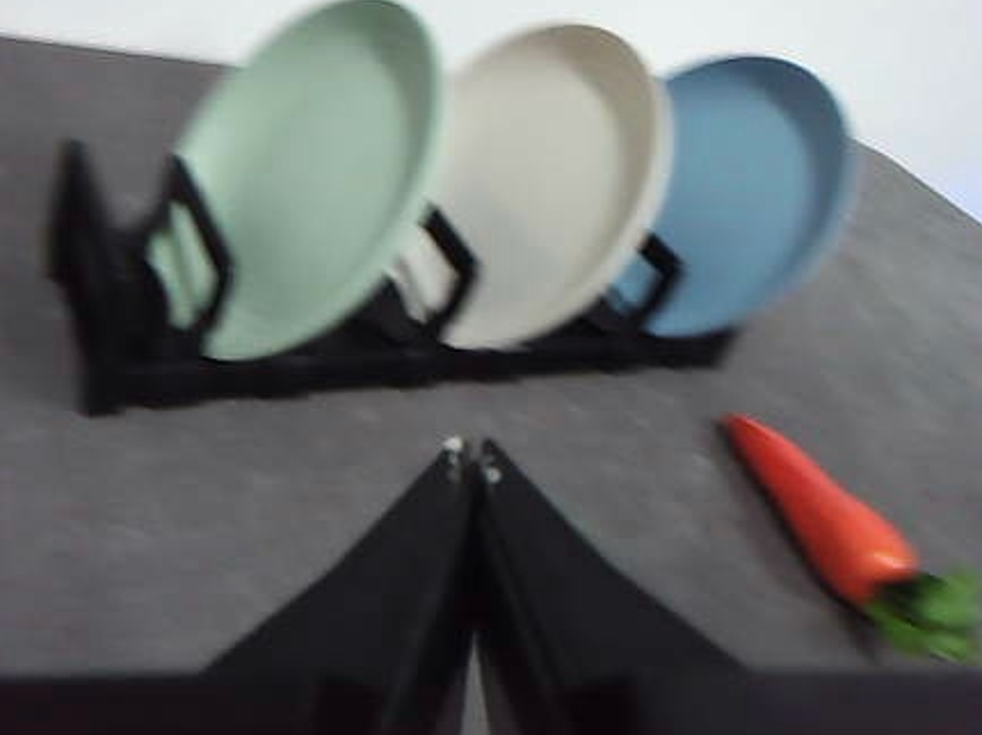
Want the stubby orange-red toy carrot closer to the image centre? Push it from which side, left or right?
right
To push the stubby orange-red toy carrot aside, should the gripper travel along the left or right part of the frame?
right
